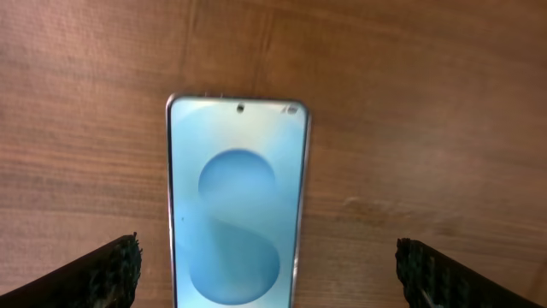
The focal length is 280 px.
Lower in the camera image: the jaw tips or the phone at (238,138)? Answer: the jaw tips
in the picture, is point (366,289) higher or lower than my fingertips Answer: lower
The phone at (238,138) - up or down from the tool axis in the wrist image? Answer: up
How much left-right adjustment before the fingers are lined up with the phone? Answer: left by 1.8 cm
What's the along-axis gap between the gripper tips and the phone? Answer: 6.4 cm
